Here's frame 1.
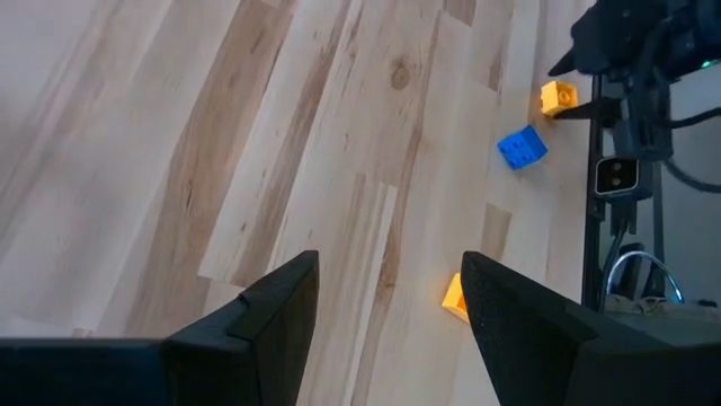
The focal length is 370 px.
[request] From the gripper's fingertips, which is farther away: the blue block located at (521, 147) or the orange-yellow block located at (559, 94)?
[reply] orange-yellow block
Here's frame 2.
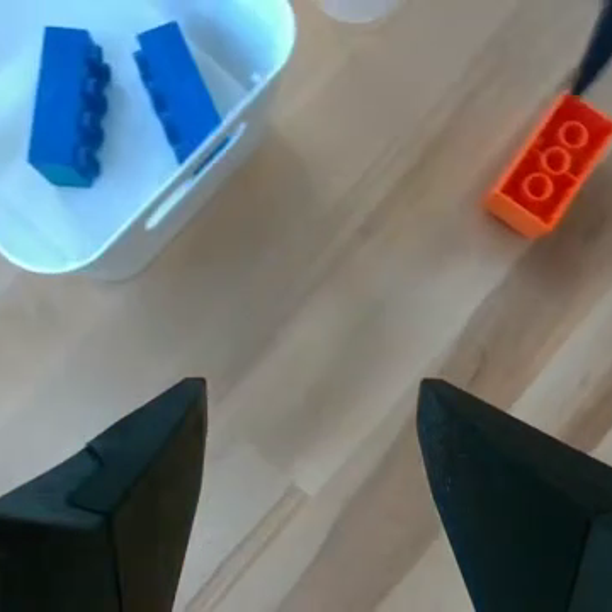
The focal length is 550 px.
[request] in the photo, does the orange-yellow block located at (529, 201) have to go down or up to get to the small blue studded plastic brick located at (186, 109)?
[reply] up
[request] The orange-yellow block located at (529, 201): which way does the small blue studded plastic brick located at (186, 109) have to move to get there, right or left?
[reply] right
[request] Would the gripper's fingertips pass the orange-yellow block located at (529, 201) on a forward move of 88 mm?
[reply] No.
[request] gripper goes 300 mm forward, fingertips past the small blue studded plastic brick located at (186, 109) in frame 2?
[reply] Yes.
